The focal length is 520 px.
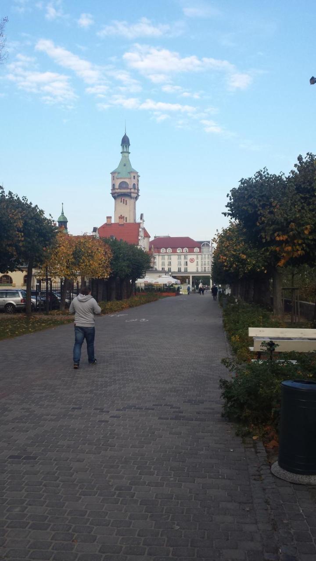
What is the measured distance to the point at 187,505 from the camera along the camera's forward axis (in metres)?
4.14

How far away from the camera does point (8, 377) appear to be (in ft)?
31.4

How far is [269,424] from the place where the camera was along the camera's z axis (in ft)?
20.4

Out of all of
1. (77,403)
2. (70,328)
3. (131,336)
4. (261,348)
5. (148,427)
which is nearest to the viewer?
(148,427)

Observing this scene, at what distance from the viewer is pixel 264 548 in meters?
3.46

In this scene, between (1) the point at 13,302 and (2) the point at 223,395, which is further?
(1) the point at 13,302

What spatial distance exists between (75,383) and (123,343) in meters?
5.96

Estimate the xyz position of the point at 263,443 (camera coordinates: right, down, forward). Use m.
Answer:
(1.16, 1.80, 5.74)

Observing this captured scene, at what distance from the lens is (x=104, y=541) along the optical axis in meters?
3.55

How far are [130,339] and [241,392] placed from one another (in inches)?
394

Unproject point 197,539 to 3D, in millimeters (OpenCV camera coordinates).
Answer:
(270, 1781, 3588)

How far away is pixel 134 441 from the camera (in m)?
5.81

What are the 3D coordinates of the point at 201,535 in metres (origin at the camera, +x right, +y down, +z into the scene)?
(0.30, 1.78, 3.64)

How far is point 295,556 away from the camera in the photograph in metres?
3.37

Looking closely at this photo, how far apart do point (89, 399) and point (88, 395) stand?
25 cm

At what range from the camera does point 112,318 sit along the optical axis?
2645 centimetres

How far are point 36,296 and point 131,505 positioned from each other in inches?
1111

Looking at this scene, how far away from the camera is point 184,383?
9.10 meters

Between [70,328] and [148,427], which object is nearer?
[148,427]

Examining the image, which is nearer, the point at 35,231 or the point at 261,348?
the point at 261,348

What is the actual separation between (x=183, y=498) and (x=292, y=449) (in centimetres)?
109

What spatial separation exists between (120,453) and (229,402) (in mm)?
1819

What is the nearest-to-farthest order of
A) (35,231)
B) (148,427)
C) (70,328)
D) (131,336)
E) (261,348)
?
(148,427)
(261,348)
(131,336)
(70,328)
(35,231)
